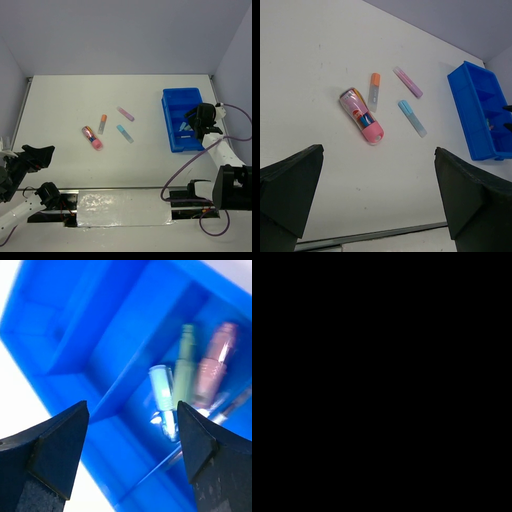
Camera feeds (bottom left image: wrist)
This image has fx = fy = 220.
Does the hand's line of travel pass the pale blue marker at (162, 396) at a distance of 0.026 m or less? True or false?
false
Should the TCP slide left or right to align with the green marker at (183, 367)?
Right, I think.
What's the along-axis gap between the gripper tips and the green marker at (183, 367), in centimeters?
Still 6.2 cm.
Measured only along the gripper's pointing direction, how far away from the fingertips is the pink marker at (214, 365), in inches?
Still 2.2 in.
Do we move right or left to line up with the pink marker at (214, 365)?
The pink marker at (214, 365)? right.
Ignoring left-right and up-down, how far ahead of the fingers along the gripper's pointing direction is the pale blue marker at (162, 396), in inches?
1.9 in or so.
